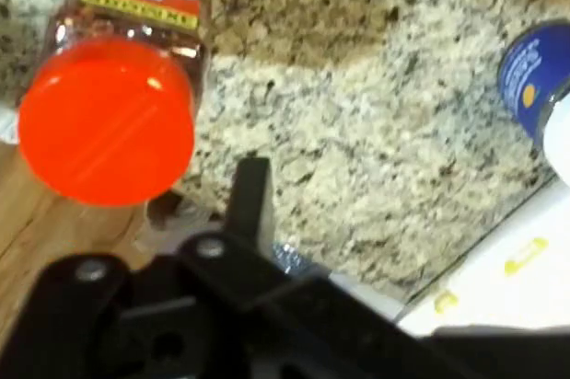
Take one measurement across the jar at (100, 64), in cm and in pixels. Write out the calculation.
True size ≈ 5.5 cm
Edge pixels: (46, 44), (199, 100)
Apparent size = √((199 − 46)² + (100 − 44)²) = 163 px
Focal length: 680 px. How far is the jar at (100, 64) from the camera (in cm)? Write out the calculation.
Distance from the camera = focal length × true size / apparent size = 680 × 5.5 / 163 = 22.9 cm
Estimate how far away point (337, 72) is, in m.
0.38
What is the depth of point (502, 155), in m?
0.43
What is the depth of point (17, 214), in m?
1.45
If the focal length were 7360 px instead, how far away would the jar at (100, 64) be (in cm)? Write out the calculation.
Distance from the camera = focal length × true size / apparent size = 7360 × 5.5 / 163 = 248.3 cm
